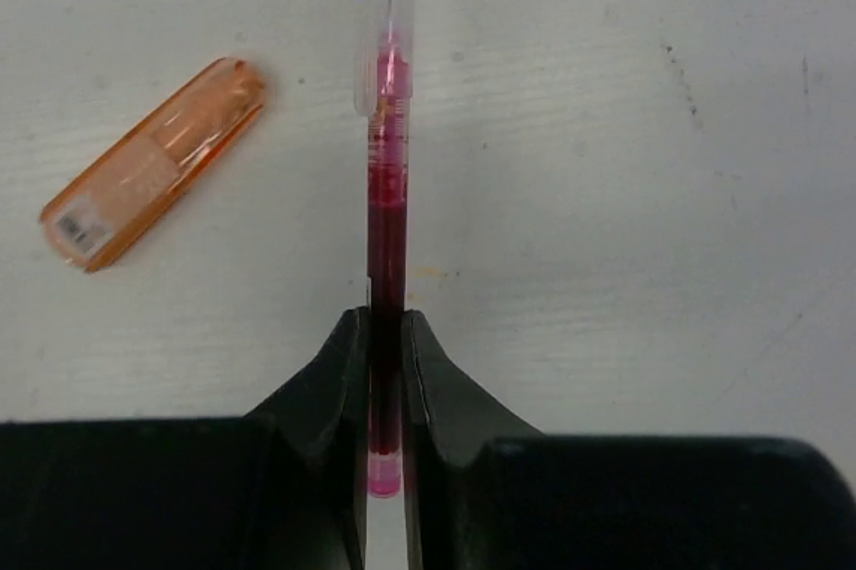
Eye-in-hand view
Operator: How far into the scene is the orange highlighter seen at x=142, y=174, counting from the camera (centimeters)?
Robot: 18.1 cm from the camera.
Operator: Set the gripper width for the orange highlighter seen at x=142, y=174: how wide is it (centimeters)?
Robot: About 2.4 cm.
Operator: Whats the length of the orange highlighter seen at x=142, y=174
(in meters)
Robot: I'd say 0.085 m.
